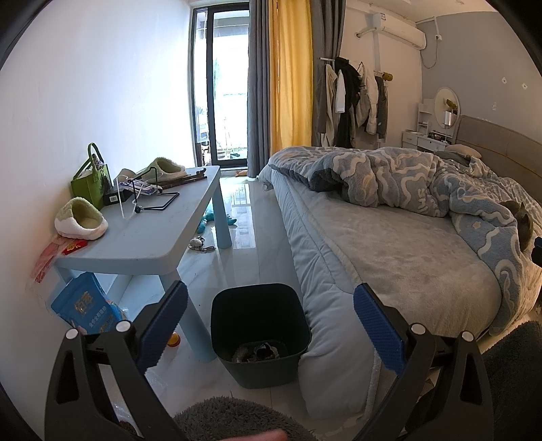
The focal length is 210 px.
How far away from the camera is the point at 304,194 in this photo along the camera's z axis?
723 millimetres

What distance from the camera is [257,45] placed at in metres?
1.497

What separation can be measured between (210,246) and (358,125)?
80.00 inches

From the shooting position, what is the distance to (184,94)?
1806mm

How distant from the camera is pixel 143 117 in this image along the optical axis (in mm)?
1039

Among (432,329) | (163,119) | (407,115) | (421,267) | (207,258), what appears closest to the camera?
(432,329)

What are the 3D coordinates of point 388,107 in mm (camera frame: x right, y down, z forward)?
(1488, -1472, 1973)

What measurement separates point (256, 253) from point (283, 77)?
5.642ft

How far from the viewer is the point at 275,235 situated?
126.9cm

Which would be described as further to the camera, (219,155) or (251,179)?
(219,155)

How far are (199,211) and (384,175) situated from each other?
22.89 inches

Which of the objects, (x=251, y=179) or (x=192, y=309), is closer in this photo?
(x=192, y=309)

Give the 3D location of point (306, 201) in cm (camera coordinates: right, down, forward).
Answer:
(12.3, -7.9, 67.6)

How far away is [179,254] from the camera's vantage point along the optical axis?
16.89 inches

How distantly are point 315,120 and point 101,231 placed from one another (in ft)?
6.695

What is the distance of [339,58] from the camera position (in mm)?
1561

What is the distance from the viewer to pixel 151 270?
1.248 feet

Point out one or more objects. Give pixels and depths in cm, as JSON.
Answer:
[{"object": "clothes rack", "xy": [352, 98], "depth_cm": 167.7}, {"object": "low blue table", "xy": [142, 237], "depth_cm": 43.3}]
